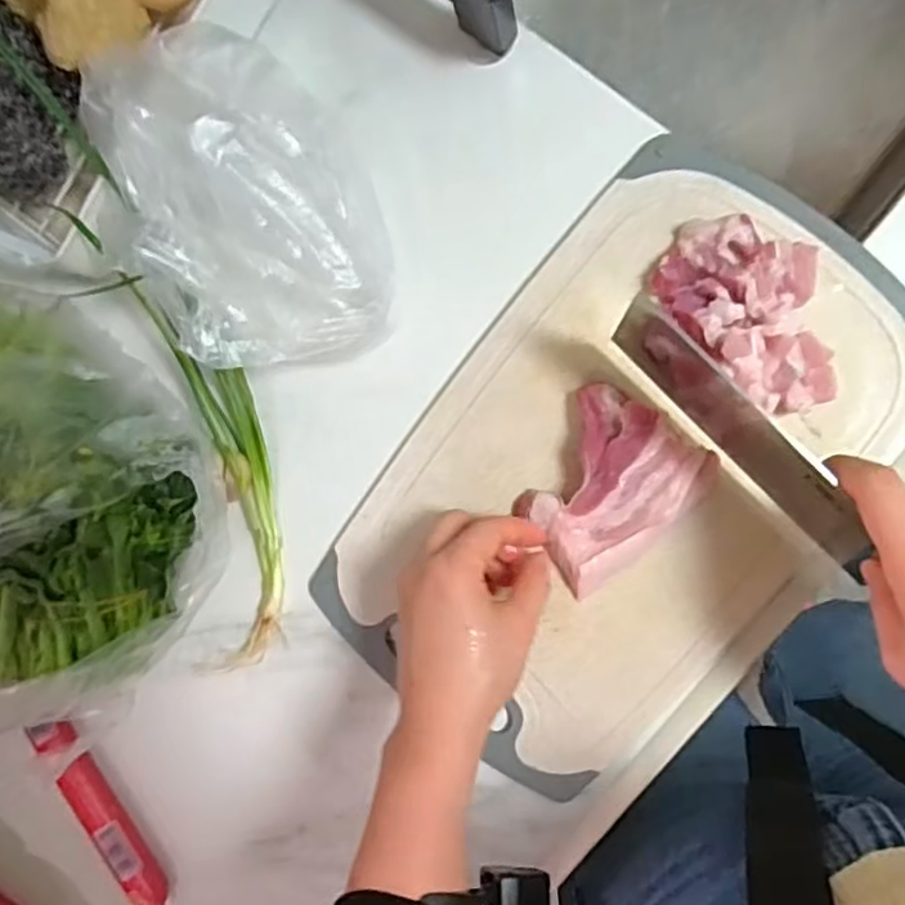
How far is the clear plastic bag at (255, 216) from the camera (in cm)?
41.3
